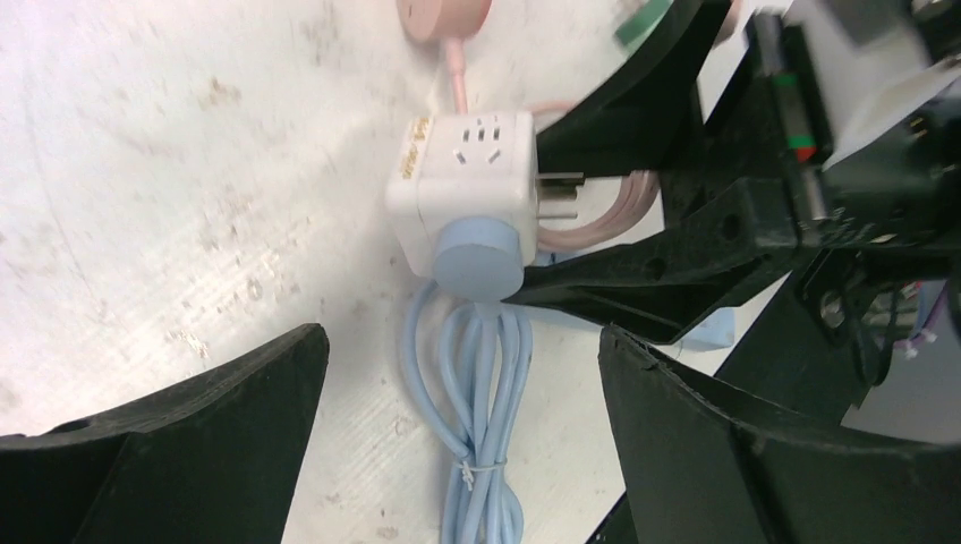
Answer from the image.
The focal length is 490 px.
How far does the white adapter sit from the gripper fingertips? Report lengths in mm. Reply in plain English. Looks like 71mm.
